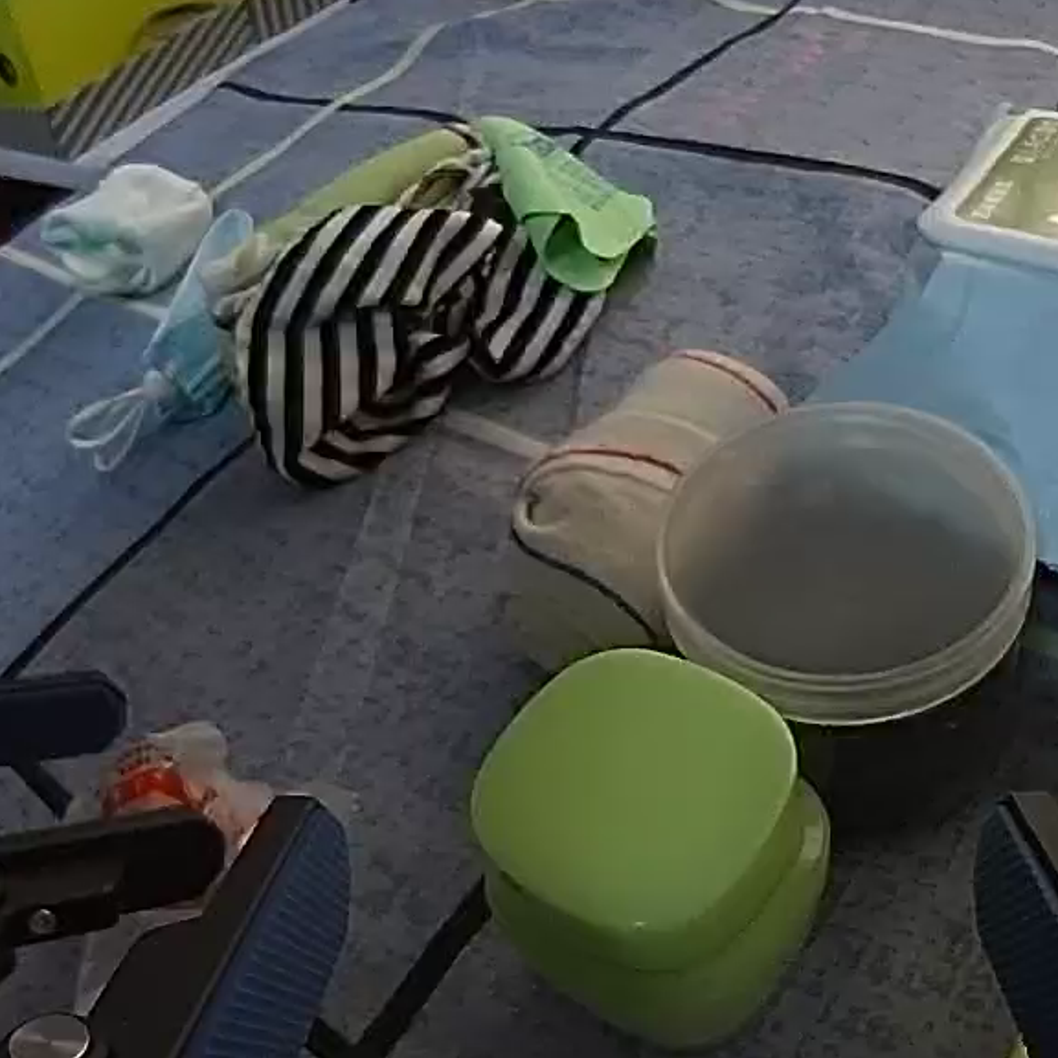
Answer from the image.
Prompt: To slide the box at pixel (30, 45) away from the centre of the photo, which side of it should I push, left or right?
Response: right

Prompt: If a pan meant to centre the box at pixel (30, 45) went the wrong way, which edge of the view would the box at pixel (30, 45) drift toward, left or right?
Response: left

